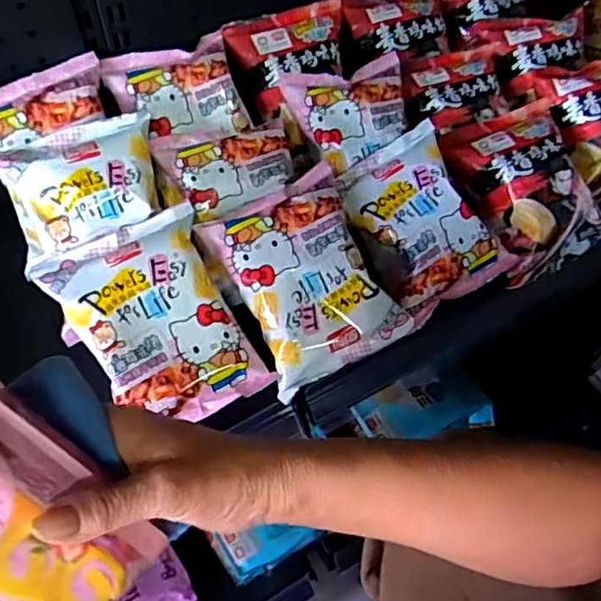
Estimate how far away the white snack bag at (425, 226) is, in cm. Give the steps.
Edge pixels: (375, 151), (462, 296)
True size: about 16.1 cm
Size in pixels = sqrt((462 - 375)^2 + (296 - 151)^2) = 169 px
Focal length: about 600 px
Depth = focal length * true size / size in pixels = 600 * 16.1 / 169 = 57.2 cm
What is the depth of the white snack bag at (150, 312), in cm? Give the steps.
Edge pixels: (107, 235), (199, 421)
True size: about 17.1 cm
Size in pixels = sqrt((199 - 107)^2 + (421 - 235)^2) = 208 px
Depth = focal length * true size / size in pixels = 600 * 17.1 / 208 = 49.3 cm
